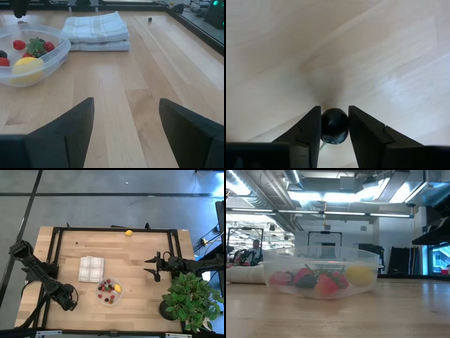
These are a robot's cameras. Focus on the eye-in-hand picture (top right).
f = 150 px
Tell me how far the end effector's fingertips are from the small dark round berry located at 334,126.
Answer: 0.012 m
